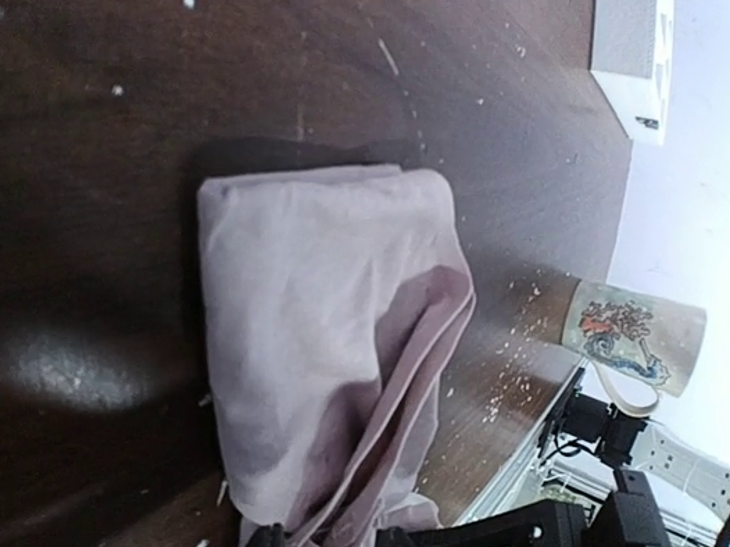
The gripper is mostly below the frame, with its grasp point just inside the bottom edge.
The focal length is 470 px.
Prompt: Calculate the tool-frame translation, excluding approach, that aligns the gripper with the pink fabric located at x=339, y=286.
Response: 0.1 cm right, 4.7 cm up

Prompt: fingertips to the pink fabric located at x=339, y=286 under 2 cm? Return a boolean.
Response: False

